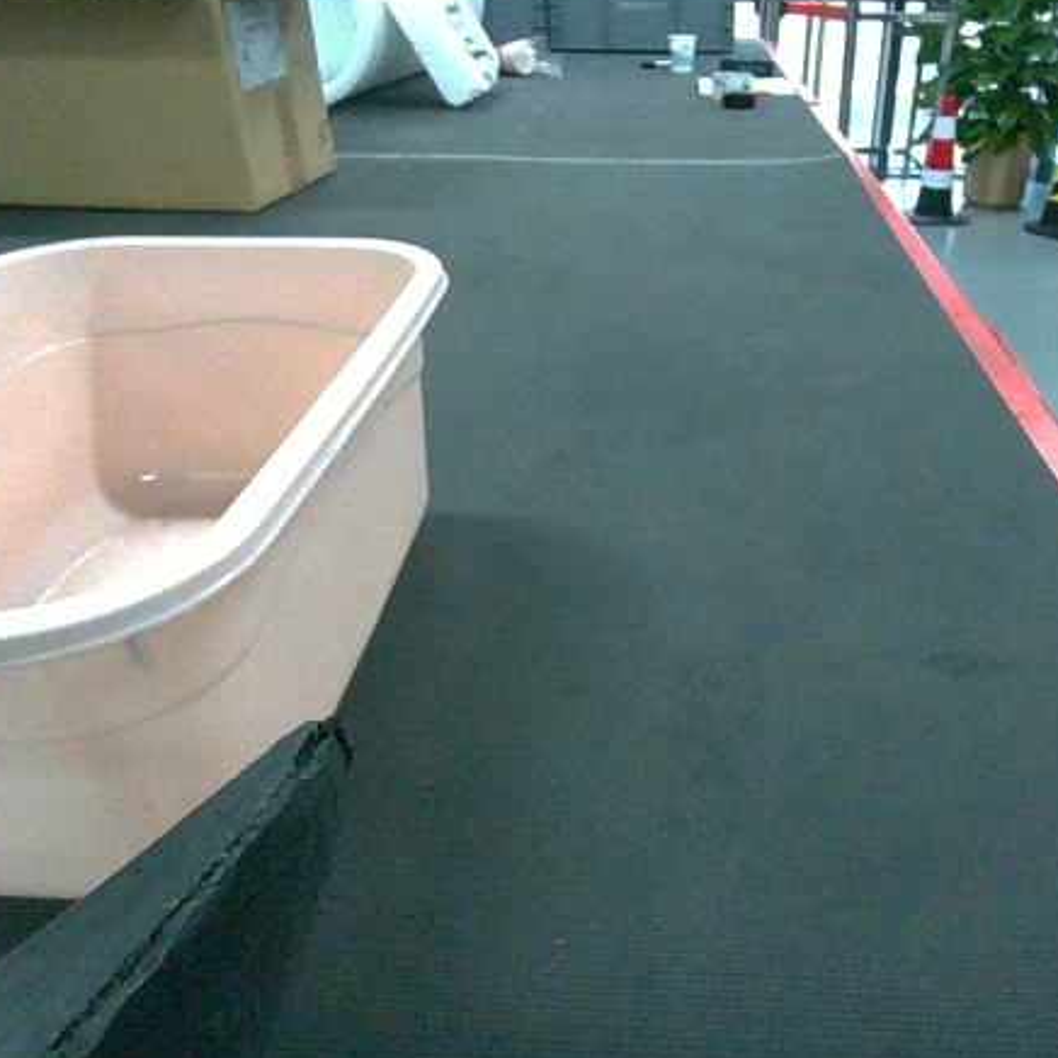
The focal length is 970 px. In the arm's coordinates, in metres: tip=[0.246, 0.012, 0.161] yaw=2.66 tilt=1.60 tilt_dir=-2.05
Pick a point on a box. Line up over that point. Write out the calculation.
Box: pixel (93, 704)
Where the gripper would land: below the picture
Gap right in the picture ≈ -0.157 m
Gap up in the picture ≈ 0.123 m
Picture right, in the arm's axes = (cos(yaw), sin(yaw)) = (cos(2.66), sin(2.66)) = (-0.886, 0.463)
Picture up, in the arm's axes = (-sin(yaw), cos(yaw)) = (-0.463, -0.886)
Move = gap right × picture right + gap up × picture up = -0.157 × (-0.886, 0.463) + 0.123 × (-0.463, -0.886) = (0.082, -0.182) m
Goal = tip + move = (0.246, 0.012) + (0.082, -0.182) = (0.328, -0.170) m
Length of the move = √(0.082² + (-0.182)²) = 0.200 m
Lined up before the move (within 0.02 m)? 0.200 ≥ 0.02, so no
